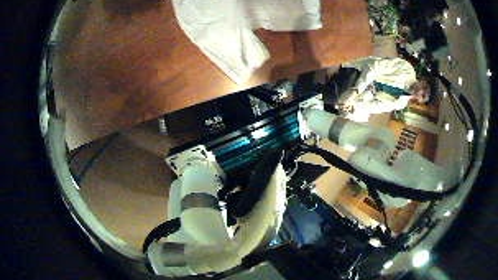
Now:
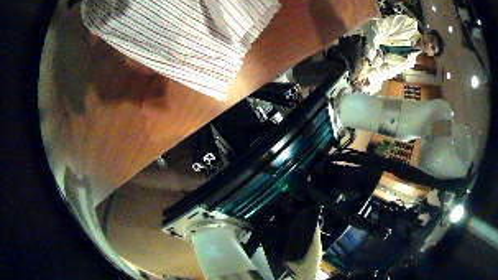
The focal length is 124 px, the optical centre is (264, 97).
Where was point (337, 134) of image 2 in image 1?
[304, 136]
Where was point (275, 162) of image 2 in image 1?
[254, 133]
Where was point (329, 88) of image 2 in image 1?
[303, 100]
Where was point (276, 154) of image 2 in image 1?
[256, 128]
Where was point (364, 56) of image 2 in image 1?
[354, 87]
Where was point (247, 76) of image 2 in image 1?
[251, 80]
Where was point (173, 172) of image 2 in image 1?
[170, 141]
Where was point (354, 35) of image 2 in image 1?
[350, 67]
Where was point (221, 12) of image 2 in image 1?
[247, 56]
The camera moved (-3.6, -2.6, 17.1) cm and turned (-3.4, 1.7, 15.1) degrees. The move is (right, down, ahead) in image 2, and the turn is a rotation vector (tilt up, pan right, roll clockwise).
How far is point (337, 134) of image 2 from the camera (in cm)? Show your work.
Match in image 1: (304, 136)
Lens distortion: too large to triangulate
Estimated depth: about 31.9 cm
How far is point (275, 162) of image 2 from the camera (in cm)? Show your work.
Match in image 1: (254, 133)
Lens distortion: too large to triangulate
Estimated depth: about 22.6 cm
